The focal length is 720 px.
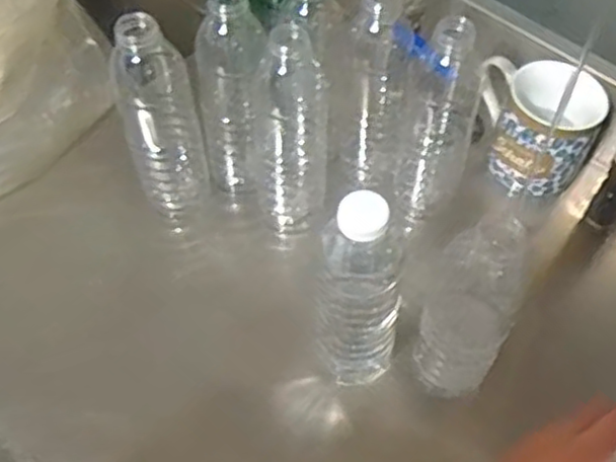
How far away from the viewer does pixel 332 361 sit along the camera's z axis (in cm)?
58.8

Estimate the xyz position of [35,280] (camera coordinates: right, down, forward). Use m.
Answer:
(-0.240, 0.043, 0.662)

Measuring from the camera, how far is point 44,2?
0.63m

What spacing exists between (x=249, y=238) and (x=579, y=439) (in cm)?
36.1

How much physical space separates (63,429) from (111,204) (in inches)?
7.98

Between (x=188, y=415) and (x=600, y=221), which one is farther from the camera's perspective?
(x=600, y=221)

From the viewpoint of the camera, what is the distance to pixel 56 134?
682mm

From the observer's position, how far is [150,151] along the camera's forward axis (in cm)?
60.0

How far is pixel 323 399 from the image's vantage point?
0.58 m

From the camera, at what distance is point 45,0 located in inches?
24.64

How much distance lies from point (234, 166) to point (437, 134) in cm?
19.5

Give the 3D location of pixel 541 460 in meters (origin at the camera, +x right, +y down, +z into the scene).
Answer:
(0.135, 0.131, 0.407)

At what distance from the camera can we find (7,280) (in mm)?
663

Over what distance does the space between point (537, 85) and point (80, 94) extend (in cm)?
47.1

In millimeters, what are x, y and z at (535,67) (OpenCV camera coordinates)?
(217, -156, 663)

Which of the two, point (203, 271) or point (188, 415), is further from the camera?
point (203, 271)

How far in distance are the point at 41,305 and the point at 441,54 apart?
409 mm

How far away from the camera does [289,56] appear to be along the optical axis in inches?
20.84

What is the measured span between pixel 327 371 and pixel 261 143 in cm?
21.9

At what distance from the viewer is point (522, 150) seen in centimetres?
65.1
